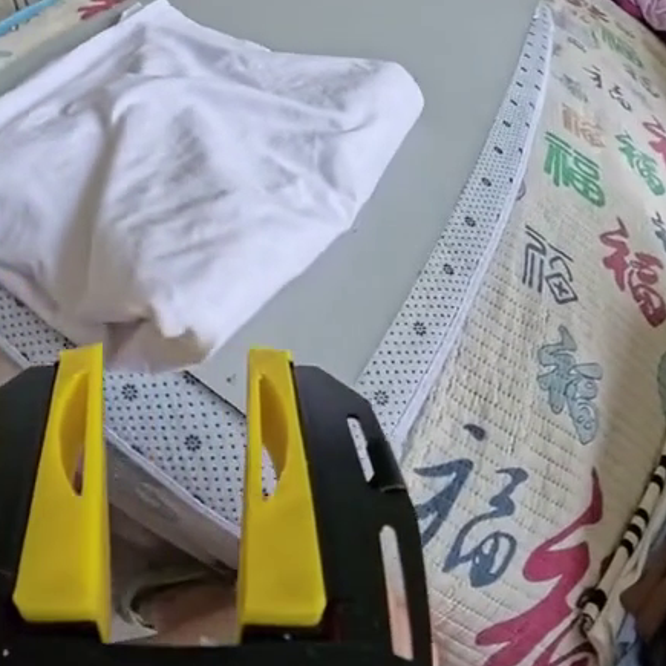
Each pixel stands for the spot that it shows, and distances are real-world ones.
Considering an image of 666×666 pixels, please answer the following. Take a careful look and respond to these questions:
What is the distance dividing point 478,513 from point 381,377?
0.134 meters

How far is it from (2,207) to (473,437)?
0.419 metres

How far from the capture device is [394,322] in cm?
36.0

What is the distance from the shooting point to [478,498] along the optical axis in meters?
0.333

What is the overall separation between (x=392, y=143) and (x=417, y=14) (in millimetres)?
403

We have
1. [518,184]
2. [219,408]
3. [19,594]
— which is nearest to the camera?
[19,594]

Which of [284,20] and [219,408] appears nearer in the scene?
[219,408]

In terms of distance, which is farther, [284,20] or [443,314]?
[284,20]

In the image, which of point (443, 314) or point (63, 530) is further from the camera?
point (443, 314)

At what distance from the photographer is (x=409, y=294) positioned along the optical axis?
0.377m

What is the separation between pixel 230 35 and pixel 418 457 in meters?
0.513

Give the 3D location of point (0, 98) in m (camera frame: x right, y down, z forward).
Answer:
(-0.311, -0.252, 0.316)

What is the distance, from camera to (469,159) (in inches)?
18.97

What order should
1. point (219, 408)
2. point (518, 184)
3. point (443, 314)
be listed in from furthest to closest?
point (518, 184)
point (443, 314)
point (219, 408)

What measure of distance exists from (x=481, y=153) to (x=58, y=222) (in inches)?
18.00

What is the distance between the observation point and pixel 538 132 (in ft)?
1.897

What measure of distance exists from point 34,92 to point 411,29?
0.541 m

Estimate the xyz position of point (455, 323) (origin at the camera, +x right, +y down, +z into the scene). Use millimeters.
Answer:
(108, -9, 387)

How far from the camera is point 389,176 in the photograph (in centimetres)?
42.1

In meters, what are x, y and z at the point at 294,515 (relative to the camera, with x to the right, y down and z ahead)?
(-0.006, 0.032, 0.074)

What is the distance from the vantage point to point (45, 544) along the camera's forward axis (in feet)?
0.178

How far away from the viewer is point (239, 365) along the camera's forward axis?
304 mm

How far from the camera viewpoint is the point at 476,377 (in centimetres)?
38.4
